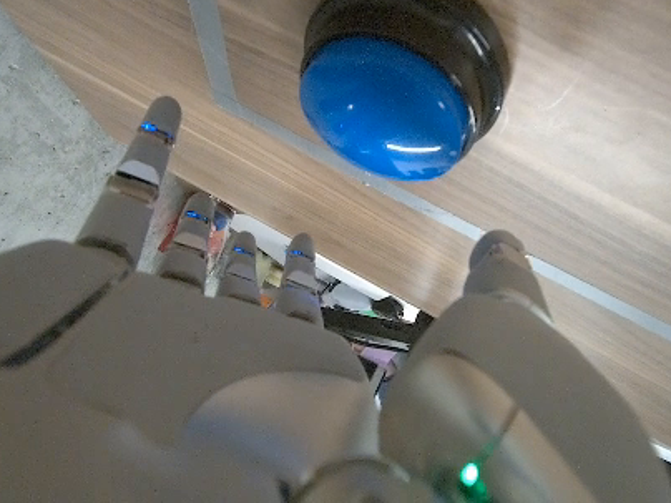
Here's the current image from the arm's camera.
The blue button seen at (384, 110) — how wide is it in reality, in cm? 6.6 centimeters
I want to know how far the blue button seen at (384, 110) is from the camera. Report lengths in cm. 13.9 centimeters
